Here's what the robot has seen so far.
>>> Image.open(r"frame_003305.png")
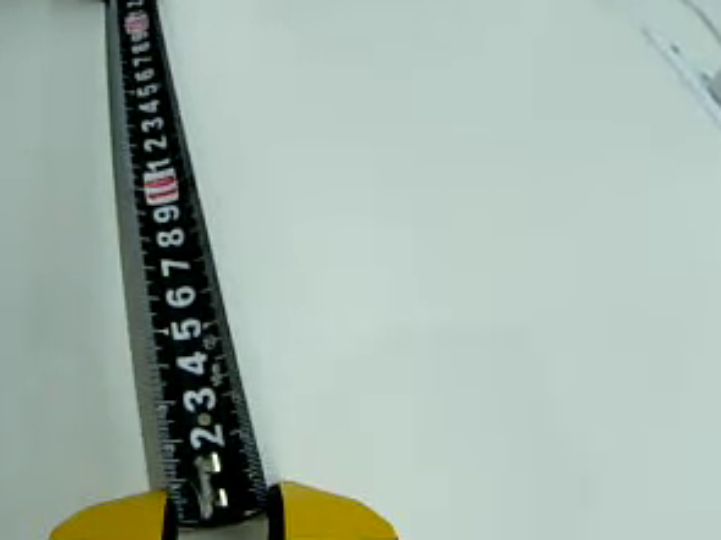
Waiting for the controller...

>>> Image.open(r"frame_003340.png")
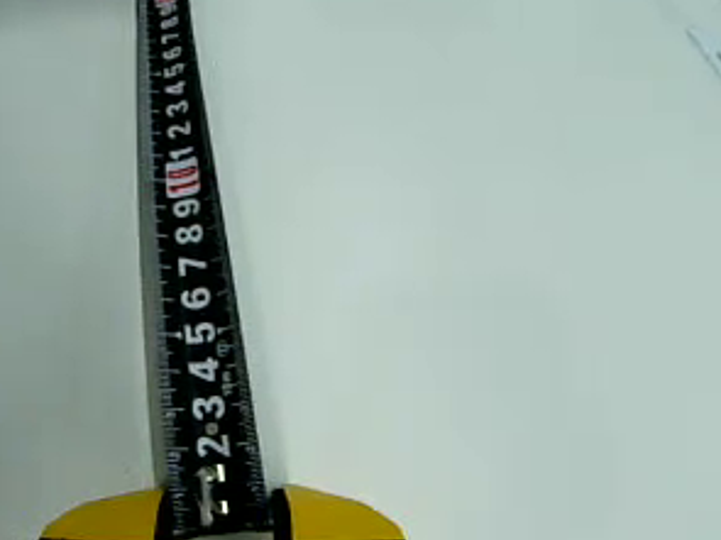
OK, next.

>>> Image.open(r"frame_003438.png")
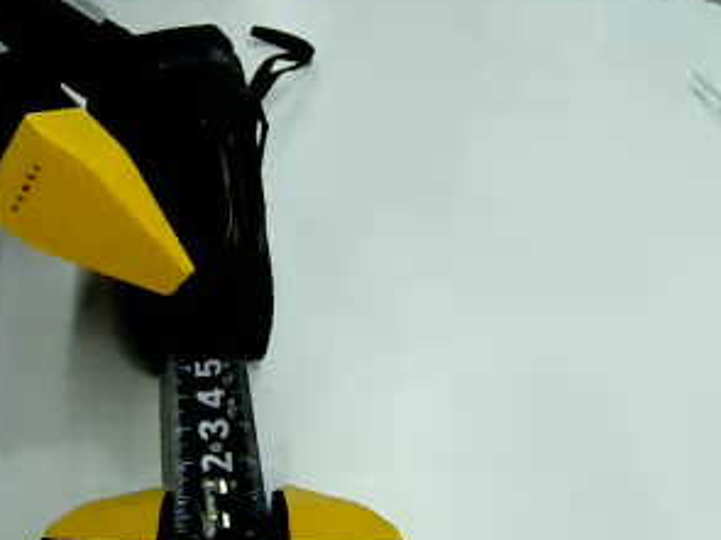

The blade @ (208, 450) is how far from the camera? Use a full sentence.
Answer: The blade @ (208, 450) has a depth from the camera of 0.128 m.
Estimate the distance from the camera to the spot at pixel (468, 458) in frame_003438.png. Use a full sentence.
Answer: The spot at pixel (468, 458) in frame_003438.png sits 0.148 m from the camera.
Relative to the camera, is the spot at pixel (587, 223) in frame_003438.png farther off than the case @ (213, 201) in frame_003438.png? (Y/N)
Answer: Y.
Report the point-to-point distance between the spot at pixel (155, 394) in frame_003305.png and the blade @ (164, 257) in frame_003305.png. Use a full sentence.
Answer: The Euclidean distance from the spot at pixel (155, 394) in frame_003305.png to the blade @ (164, 257) in frame_003305.png measures 0.042 m.
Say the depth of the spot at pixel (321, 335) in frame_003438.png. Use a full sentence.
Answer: Seen from the camera, the spot at pixel (321, 335) in frame_003438.png lies at a depth of 0.169 m.
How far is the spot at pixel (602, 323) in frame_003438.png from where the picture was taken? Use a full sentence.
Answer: The camera is separated from the spot at pixel (602, 323) in frame_003438.png by 0.185 m.
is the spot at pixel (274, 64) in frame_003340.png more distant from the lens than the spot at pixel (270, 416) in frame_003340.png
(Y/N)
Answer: Y.
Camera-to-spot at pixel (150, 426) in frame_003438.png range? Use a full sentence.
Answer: The z-distance from the camera to the spot at pixel (150, 426) in frame_003438.png is 0.142 m.
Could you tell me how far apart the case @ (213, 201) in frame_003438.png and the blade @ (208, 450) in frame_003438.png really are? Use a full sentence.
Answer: From the case @ (213, 201) in frame_003438.png to the blade @ (208, 450) in frame_003438.png it is 0.067 m.
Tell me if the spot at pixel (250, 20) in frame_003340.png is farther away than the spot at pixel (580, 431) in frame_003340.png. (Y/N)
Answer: Y.
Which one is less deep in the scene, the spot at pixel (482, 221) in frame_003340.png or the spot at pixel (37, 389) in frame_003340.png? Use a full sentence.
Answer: Between the spot at pixel (482, 221) in frame_003340.png and the spot at pixel (37, 389) in frame_003340.png, the one more in the foreground is the spot at pixel (37, 389) in frame_003340.png.
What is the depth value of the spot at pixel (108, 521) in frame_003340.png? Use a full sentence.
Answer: The camera's distance to the spot at pixel (108, 521) in frame_003340.png comes out to 0.080 m.
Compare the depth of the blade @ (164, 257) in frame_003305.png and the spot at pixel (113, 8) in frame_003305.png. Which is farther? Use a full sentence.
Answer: Of the two, the blade @ (164, 257) in frame_003305.png and the spot at pixel (113, 8) in frame_003305.png, the farther is the spot at pixel (113, 8) in frame_003305.png.
